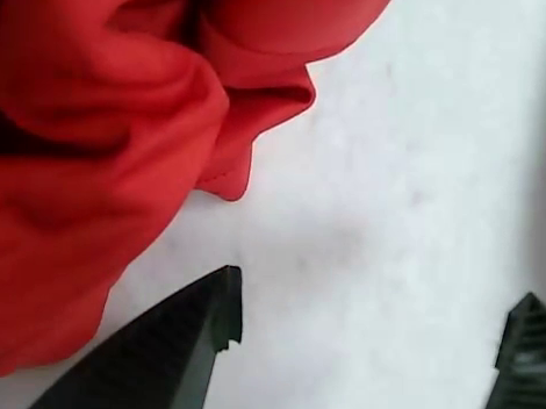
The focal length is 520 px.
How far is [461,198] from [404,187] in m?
0.020

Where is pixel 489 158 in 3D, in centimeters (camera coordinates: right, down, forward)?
(7.4, -1.6, 18.1)

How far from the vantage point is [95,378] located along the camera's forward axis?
0.302 feet

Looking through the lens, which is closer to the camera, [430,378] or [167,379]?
[167,379]

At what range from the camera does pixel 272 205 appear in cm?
16.4

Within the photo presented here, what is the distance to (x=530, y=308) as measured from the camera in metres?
0.112

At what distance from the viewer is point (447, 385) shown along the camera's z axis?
0.157 metres

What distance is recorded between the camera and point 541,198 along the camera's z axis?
0.180 m

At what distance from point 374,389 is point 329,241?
1.80 inches

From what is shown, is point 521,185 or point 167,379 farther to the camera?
point 521,185

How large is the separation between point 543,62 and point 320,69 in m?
0.086

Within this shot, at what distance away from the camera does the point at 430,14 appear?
7.63 inches

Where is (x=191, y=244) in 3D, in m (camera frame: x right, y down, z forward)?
(-0.025, 0.012, 0.157)

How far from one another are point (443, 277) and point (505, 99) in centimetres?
7.1

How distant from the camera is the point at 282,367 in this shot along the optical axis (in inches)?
5.95

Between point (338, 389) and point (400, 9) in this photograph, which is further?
point (400, 9)

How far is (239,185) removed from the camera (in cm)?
16.0
